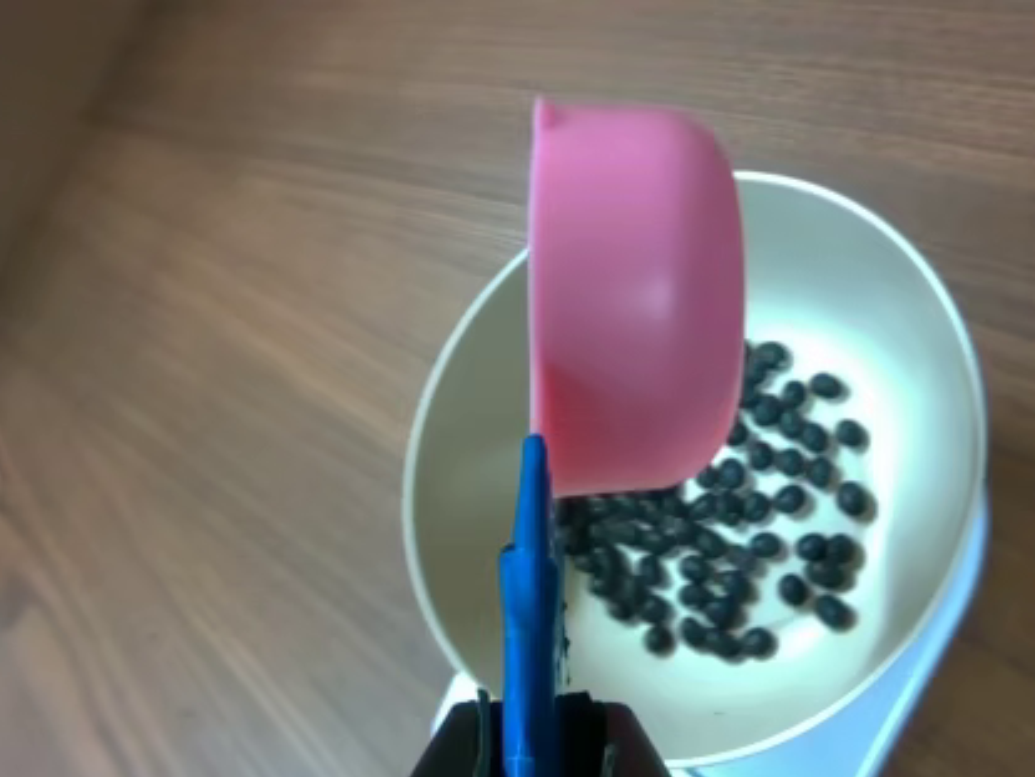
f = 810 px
**I need to know which is nearer the camera, the pink scoop or the white bowl.**
The pink scoop.

**How far does the pink scoop extend at its longest (meters)? Roughly is fine.**
About 0.06 m.

**I need the actual distance from the white bowl near [849, 300] to the pink scoop near [635, 225], not the on-screen one. [meters] Roughly is fine.**
About 0.14 m.

